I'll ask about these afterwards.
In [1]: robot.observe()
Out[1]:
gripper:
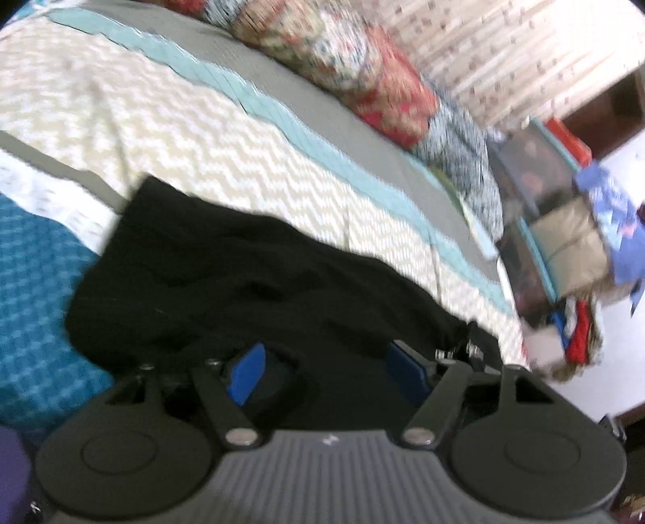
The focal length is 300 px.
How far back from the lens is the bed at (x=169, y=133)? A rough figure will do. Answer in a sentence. The distance between the lens and the bed at (x=169, y=133) is 25 centimeters.
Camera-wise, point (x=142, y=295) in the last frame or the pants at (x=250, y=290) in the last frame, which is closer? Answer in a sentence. Out of point (x=142, y=295) in the last frame and the pants at (x=250, y=290) in the last frame, closest to the camera is point (x=142, y=295) in the last frame.
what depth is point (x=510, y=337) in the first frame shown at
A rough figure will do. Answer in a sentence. Relative to the camera, point (x=510, y=337) in the first frame shown sits at a depth of 65 centimeters.
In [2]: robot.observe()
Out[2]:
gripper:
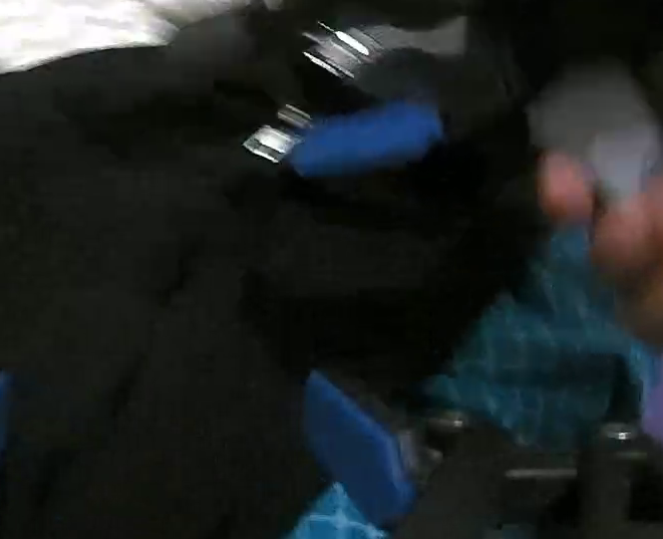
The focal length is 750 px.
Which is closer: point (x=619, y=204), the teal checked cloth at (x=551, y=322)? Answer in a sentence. Out of point (x=619, y=204) and the teal checked cloth at (x=551, y=322), closest to the camera is point (x=619, y=204).
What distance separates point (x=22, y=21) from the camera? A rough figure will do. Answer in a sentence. From the viewpoint of this photo, point (x=22, y=21) is 38 centimeters away.
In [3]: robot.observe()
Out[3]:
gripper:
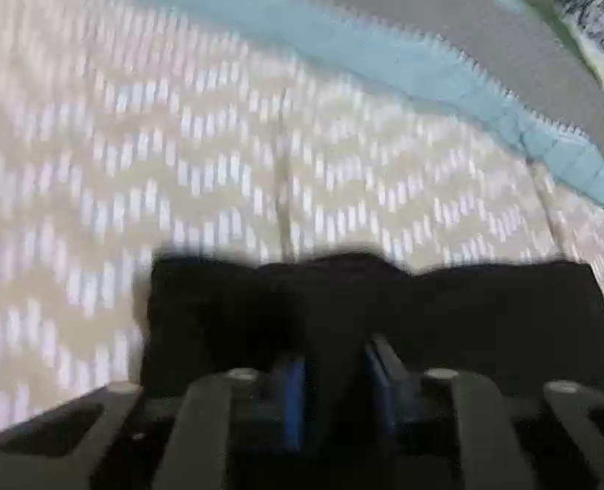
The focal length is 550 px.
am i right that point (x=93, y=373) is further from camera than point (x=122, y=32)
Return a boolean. False
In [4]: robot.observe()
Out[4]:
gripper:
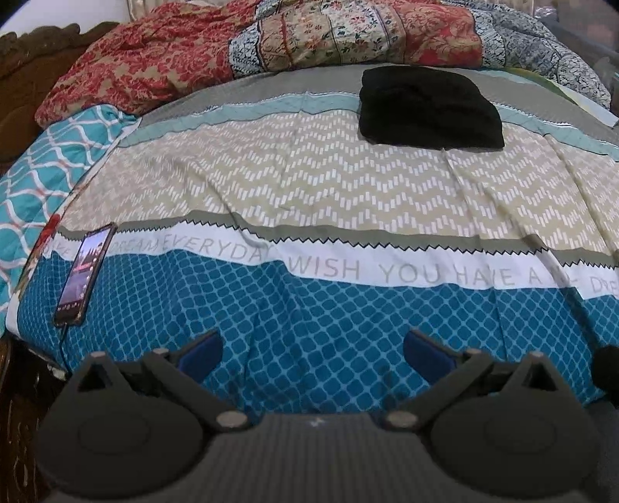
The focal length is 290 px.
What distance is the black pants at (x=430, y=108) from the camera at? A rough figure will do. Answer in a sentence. The distance from the camera to the black pants at (x=430, y=108) comes out to 31 centimeters.
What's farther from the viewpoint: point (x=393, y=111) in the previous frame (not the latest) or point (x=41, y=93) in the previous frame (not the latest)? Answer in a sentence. Seen from the camera, of point (x=393, y=111) in the previous frame (not the latest) and point (x=41, y=93) in the previous frame (not the latest) the further one is point (x=393, y=111) in the previous frame (not the latest).
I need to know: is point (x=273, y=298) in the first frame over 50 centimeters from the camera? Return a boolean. False
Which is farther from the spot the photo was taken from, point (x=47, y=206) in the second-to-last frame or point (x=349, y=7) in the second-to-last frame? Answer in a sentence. As for point (x=47, y=206) in the second-to-last frame and point (x=349, y=7) in the second-to-last frame, the farther away is point (x=349, y=7) in the second-to-last frame.
